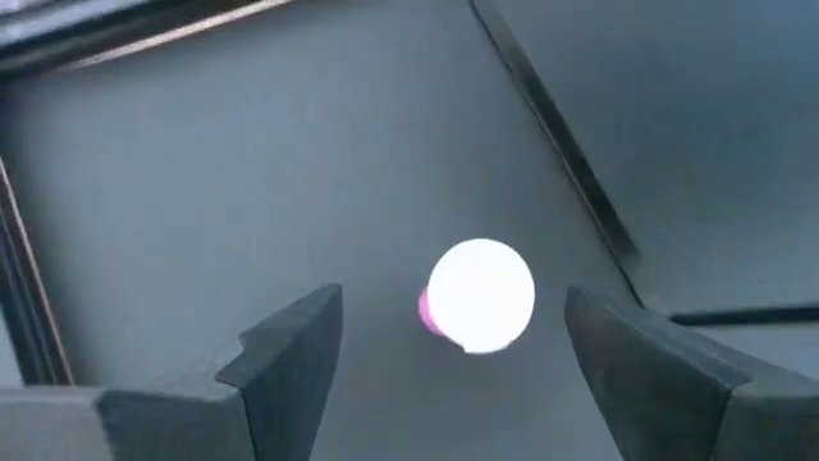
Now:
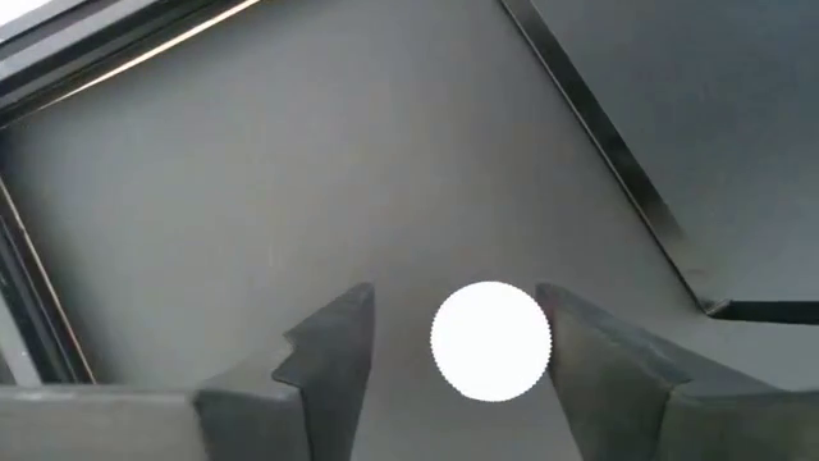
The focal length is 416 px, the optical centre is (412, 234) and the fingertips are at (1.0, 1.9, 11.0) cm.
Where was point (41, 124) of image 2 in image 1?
[46, 93]
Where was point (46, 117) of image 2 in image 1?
[52, 87]
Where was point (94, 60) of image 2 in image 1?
[106, 37]
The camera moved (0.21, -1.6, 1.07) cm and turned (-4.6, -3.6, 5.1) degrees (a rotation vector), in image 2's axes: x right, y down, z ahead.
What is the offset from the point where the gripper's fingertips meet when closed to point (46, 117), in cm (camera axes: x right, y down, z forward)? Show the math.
In image 1: (52, 87)
Lens distortion: small
Corrected for the turn = (52, 87) rotated by (4.6, 3.6, -5.1) degrees = (74, 88)
Shift in y = 88 − 117 = -29 px
Pixels from centre = 88 − 234 = -146 px
Depth = (focal length × move down − pixels from centre × move ahead) ÷ shift = (416 × (-1.6) − (-146) × 1.07) ÷ (-29) = (-665.6 − (-156.22)) ÷ (-29) = -509.38 ÷ (-29) = 17.6 cm
Right of the camera ≈ -15.7 cm
Down from the camera ≈ -5.1 cm
From the fingertips = (right, down, depth) − fingertips = (-15.7, -5.1, 17.6) − (1.0, 1.9, 11.0) = (-16.7, -7.0, 6.6) cm
Between the fingers? no
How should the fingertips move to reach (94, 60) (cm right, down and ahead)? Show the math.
In image 1: (106, 37)
Lens distortion: small
Corrected for the turn = (106, 37) rotated by (4.6, 3.6, -5.1) degrees = (116, 32)
Shift in y = 32 − 60 = -28 px
Pixels from centre = 32 − 234 = -202 px
Depth = (focal length × move down − pixels from centre × move ahead) ÷ shift = (416 × (-1.6) − (-202) × 1.07) ÷ (-28) = (-665.6 − (-216.14)) ÷ (-28) = -449.46 ÷ (-28) = 16.1 cm
Right of the camera ≈ -12.5 cm
Down from the camera ≈ -6.8 cm
From the fingertips = (right, down, depth) − fingertips = (-12.5, -6.8, 16.1) − (1.0, 1.9, 11.0) = (-13.5, -8.7, 5.1) cm
Between the fingers? no
